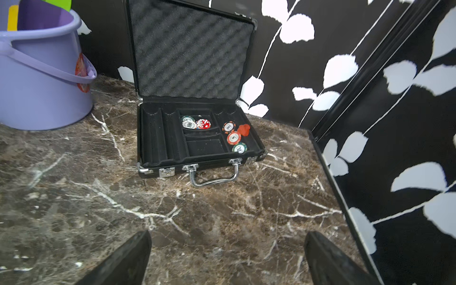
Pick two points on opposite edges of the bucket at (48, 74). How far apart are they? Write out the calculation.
True span ≈ 18.6 cm
Edge pixels: (48, 28), (48, 129)
Span in pixels = 129 - 28 = 101 px
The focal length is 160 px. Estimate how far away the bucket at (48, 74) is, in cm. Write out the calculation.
Depth = focal length · true span / span in pixels = 160 · 18.6 / 101 = 29.5 cm
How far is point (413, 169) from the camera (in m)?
0.344
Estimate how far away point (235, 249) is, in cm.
28.1
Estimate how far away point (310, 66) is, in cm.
49.3
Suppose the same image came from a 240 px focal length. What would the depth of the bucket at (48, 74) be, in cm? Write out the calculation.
Depth = focal length · true span / span in pixels = 240 · 18.6 / 101 = 44.2 cm
